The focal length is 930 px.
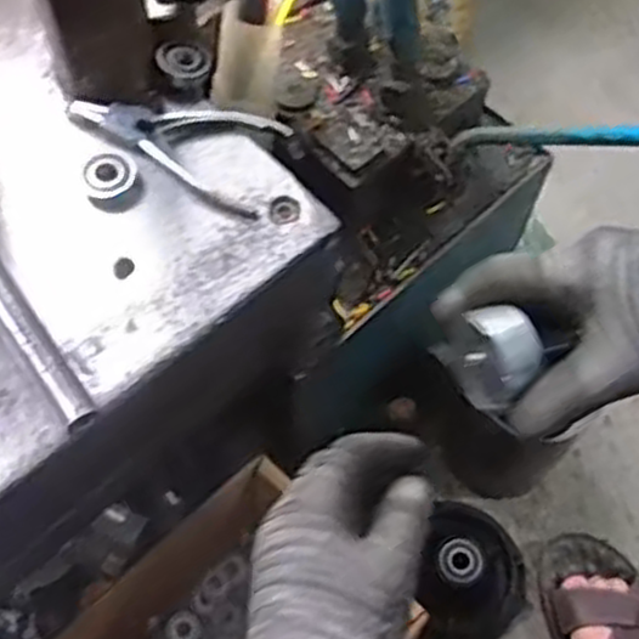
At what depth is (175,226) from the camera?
22.75 inches

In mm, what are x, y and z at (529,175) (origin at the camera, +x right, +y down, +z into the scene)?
(191, -131, 849)

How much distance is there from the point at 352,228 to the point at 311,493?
331 millimetres

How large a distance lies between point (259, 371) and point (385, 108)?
234 millimetres

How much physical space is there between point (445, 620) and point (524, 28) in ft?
2.834

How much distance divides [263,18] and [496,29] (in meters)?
0.802

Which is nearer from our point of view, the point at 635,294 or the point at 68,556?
the point at 635,294

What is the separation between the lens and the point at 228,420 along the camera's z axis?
2.712ft

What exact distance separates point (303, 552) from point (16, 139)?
33.9 cm

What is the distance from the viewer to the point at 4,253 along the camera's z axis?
0.567 meters

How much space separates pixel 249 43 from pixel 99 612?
45.0 cm

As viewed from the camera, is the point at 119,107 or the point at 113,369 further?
the point at 119,107

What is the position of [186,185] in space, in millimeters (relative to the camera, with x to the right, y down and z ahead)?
(-83, -84, 586)

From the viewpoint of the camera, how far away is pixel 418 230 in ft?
2.703

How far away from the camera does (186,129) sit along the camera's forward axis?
599 mm

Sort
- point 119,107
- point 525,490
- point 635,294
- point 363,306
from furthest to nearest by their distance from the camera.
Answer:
point 525,490 > point 363,306 > point 119,107 > point 635,294

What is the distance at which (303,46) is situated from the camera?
76.0 centimetres

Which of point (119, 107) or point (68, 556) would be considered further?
point (68, 556)

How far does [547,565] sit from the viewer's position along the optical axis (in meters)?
0.916

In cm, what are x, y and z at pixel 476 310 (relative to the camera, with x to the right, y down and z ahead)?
(7.7, -0.4, 45.3)

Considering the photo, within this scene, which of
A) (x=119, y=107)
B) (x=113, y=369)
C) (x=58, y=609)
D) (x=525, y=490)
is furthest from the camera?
(x=525, y=490)

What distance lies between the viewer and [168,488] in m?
0.887

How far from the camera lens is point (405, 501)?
0.454 m
